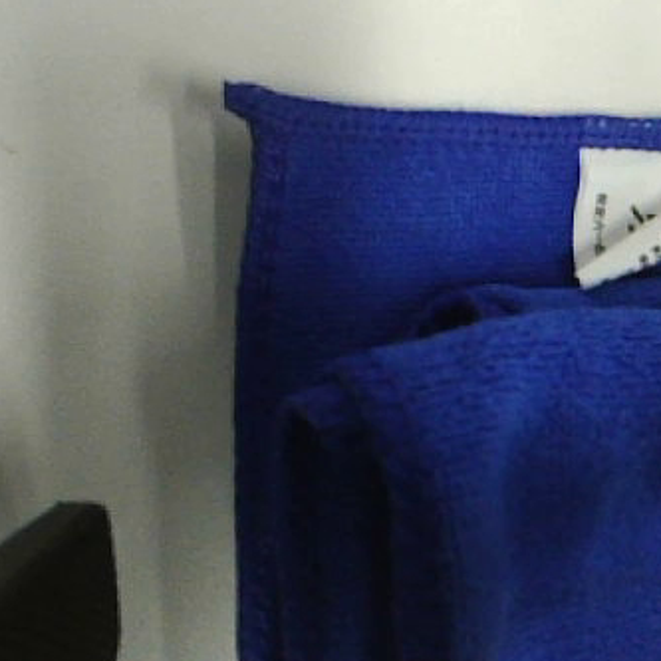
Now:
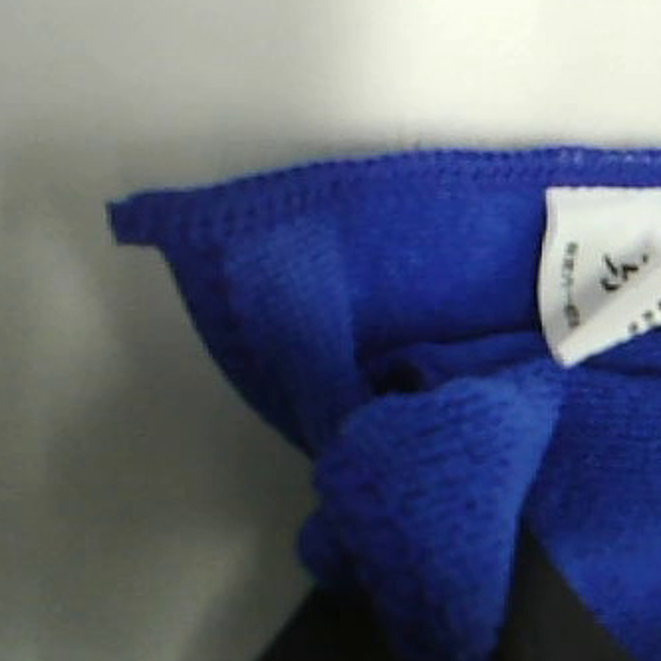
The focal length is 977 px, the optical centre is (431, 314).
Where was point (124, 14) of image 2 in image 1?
[192, 17]
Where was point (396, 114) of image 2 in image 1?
[424, 96]
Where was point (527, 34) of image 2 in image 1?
[539, 23]
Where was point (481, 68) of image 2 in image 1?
[499, 54]
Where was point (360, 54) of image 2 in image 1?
[392, 45]
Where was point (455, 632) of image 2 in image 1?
moved
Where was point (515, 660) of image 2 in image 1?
on the gripper
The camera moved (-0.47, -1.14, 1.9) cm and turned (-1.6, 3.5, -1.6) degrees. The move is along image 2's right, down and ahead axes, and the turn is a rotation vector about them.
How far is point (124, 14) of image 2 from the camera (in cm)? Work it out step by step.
Same point in image 1: (192, 17)
Lens distortion: small
Corrected for the turn = (192, 17) rotated by (1.6, -3.5, 1.6) degrees = (134, -26)
Parallax in y = -26 − 14 = -40 px
Pixels from centre = -26 − 314 = -340 px
Depth = (focal length × move down − pixels from centre × move ahead) / parallax = (977 × (-1.14) − (-340) × 1.9) / (-40) = (-1113.78 − (-646)) / (-40) = -467.78 / (-40) = 11.7 cm
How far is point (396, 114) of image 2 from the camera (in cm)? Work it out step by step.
Same point in image 1: (424, 96)
Lens distortion: small
Corrected for the turn = (424, 96) rotated by (1.6, -3.5, 1.6) degrees = (371, 66)
Parallax in y = 66 − 114 = -48 px
Pixels from centre = 66 − 314 = -248 px
Depth = (focal length × move down − pixels from centre × move ahead) / parallax = (977 × (-1.14) − (-248) × 1.9) / (-48) = (-1113.78 − (-471.2)) / (-48) = -642.58 / (-48) = 13.4 cm
